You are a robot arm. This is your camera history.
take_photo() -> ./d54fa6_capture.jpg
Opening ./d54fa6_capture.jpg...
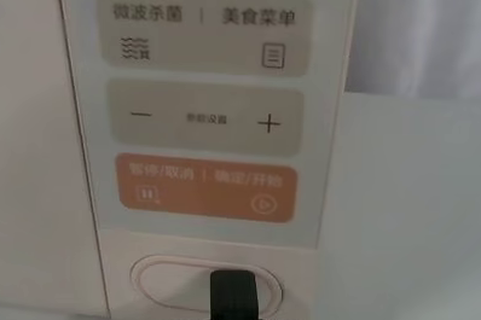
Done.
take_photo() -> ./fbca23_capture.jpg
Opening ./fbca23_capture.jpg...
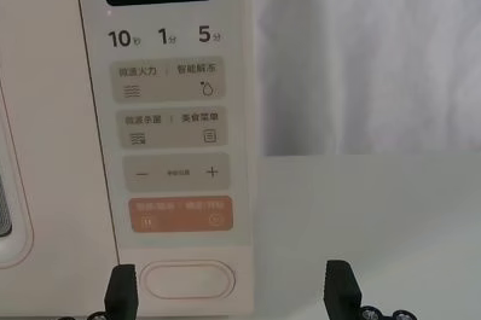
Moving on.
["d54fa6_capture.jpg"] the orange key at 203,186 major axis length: 0.058 m
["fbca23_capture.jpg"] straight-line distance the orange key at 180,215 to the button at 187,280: 0.046 m
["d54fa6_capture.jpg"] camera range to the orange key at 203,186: 0.155 m
